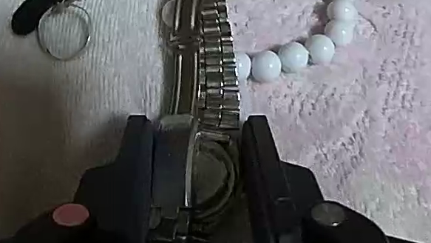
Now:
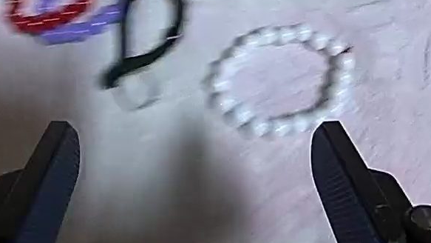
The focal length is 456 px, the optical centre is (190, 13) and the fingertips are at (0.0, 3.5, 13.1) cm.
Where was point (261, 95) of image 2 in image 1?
[237, 25]
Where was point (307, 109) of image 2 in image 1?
[302, 38]
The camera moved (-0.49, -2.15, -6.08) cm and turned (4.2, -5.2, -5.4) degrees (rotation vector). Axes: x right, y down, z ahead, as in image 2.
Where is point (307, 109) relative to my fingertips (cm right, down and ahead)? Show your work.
Match in image 1: (302, 38)
Lens distortion: small
Without the rotation = (302, 38) rotated by (-4.2, 5.2, 5.4) degrees = (343, 86)
Disparity in x = 343 − 307 = 36 px
Pixels from centre = 343 − 190 = 153 px
Depth = (focal length × move right − pixels from centre × move ahead) ÷ disparity = (456 × (-0.49) − 153 × (-6.08)) ÷ 36 = (-223.44 − (-930.24)) ÷ 36 = 706.8 ÷ 36 = 19.6 cm
Right of the camera ≈ 5.2 cm
Down from the camera ≈ 4.3 cm
From the fingertips = (right, down, depth) − fingertips = (5.2, 4.3, 19.6) − (0.0, 3.5, 13.1) = (5.2, 0.8, 6.5) cm
Between the fingers? no
